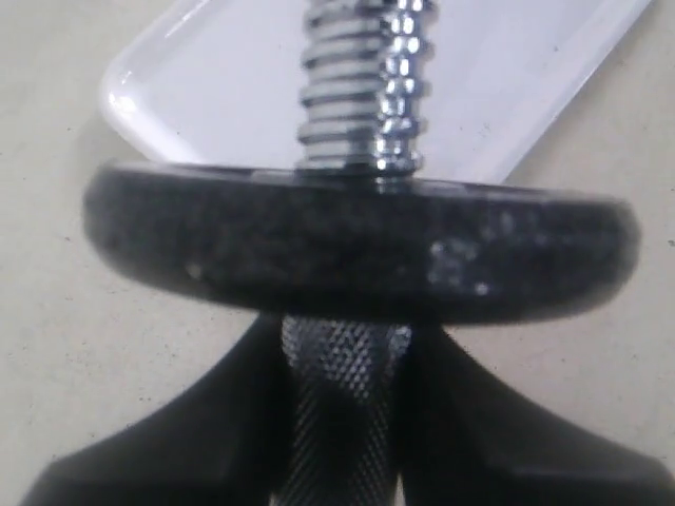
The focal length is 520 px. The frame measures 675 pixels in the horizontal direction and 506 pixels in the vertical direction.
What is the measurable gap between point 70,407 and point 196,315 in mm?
69

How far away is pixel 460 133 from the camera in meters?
0.262

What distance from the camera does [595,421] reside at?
0.673 feet

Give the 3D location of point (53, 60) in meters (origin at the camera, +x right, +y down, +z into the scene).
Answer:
(-0.175, -0.105, 0.325)

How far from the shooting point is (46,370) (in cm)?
24.6

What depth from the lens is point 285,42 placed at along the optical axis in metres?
0.307

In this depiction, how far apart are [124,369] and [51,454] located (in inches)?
1.84

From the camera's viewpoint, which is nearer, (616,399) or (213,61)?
(616,399)

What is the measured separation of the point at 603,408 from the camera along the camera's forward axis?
206 millimetres

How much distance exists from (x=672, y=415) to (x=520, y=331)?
0.062 metres

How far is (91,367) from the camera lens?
0.799ft

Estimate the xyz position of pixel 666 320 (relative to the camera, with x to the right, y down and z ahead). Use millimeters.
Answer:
(136, 38, 217)

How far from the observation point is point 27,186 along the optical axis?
289 millimetres

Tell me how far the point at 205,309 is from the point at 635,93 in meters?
0.239

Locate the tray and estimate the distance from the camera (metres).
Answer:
(212, 63), 0.307 metres

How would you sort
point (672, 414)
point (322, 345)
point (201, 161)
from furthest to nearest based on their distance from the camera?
point (201, 161) > point (672, 414) > point (322, 345)

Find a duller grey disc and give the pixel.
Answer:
(359, 252)

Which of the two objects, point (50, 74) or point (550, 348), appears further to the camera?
point (50, 74)

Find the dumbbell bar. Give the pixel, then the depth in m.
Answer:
(345, 401), 0.091 m

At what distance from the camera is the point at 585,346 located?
0.217m
